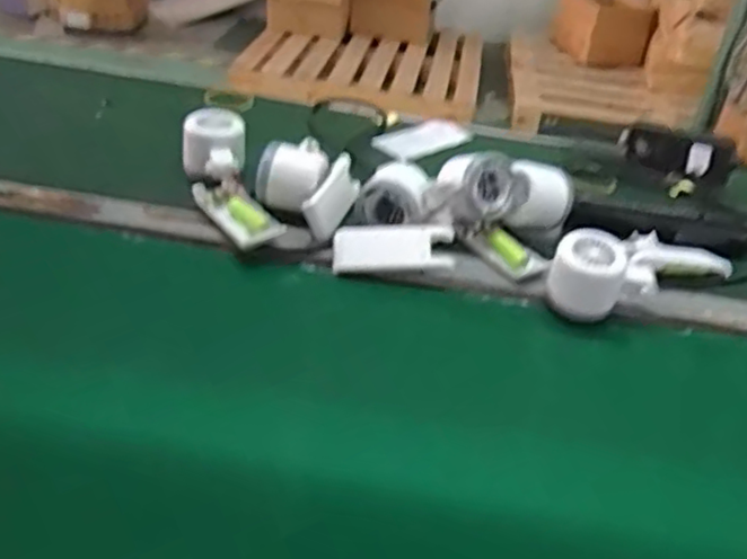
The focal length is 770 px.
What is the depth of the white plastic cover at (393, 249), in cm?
66.8
